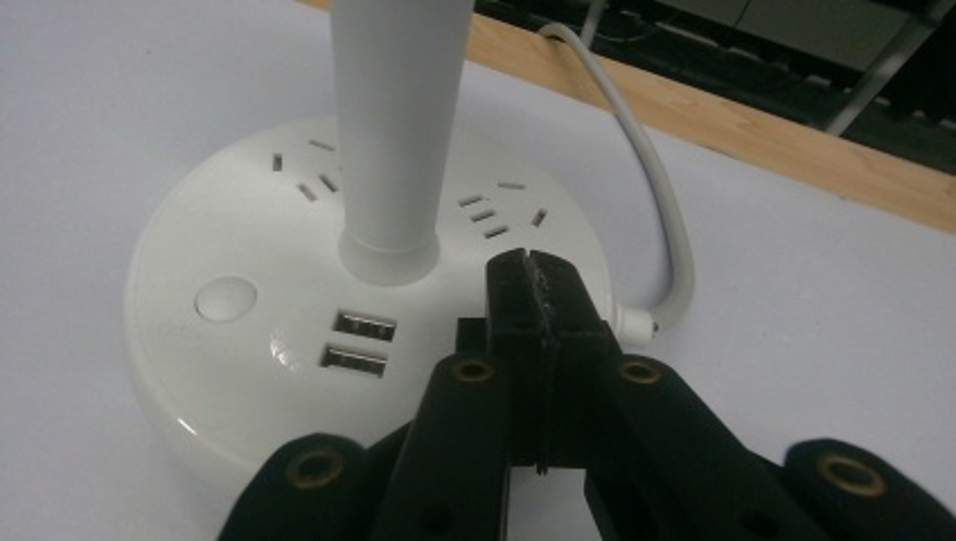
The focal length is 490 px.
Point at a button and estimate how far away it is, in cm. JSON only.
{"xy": [224, 300], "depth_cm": 10.4}
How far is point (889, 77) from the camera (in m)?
1.311
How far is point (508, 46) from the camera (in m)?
0.302
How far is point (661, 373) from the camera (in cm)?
7.1
